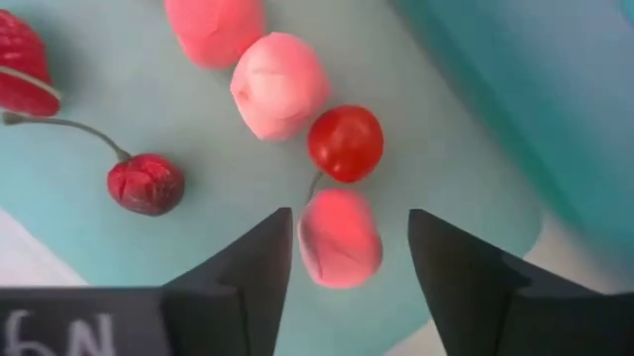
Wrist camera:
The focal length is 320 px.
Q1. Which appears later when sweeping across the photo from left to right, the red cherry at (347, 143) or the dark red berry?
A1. The red cherry

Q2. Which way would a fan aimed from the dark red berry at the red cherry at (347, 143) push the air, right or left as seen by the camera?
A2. Right

